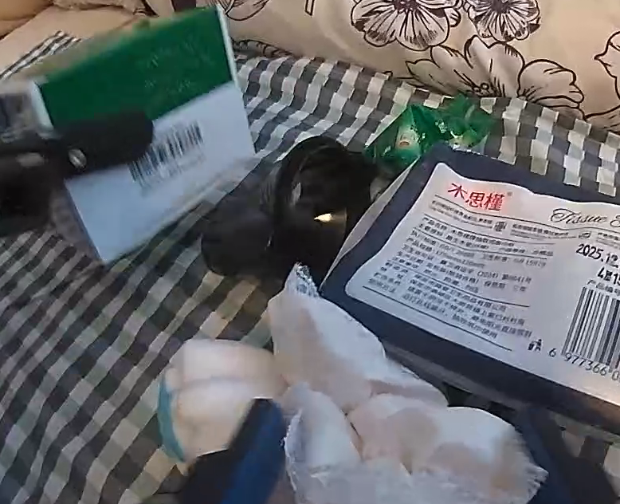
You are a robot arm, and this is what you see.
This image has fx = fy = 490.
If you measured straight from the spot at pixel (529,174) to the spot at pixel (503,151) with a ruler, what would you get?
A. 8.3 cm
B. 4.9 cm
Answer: A
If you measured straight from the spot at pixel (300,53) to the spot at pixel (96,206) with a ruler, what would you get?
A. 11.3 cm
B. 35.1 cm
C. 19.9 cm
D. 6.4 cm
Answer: C
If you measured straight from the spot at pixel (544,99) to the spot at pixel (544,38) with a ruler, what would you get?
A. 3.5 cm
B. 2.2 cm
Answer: A
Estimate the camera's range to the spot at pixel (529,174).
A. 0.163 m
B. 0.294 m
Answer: A
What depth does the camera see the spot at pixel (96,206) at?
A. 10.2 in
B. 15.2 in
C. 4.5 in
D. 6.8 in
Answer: D
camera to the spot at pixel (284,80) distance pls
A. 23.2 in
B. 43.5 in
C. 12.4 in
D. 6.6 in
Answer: C
